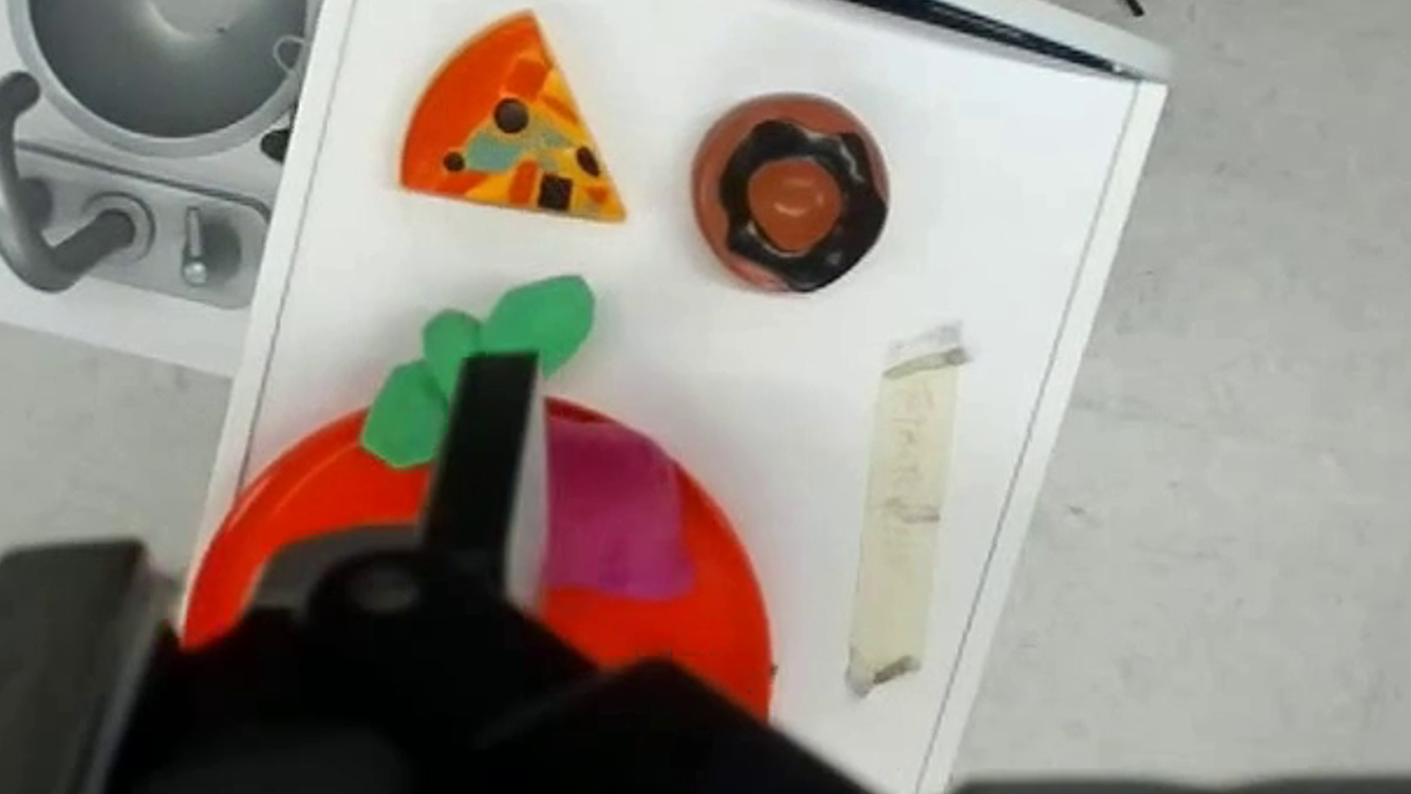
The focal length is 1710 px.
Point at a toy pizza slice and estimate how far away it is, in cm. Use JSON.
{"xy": [496, 148], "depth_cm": 51.2}
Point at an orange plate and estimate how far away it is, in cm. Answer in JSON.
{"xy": [330, 486], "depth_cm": 52.6}
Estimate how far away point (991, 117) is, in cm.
52.9
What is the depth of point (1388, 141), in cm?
142.0
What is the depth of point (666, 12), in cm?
52.0
